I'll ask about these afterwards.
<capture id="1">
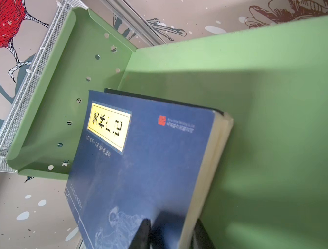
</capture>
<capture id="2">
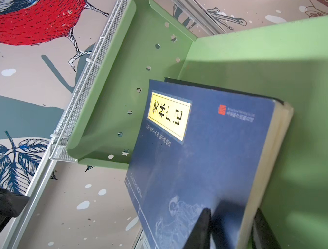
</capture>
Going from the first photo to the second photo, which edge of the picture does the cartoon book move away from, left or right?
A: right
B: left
B
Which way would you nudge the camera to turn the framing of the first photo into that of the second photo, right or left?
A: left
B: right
A
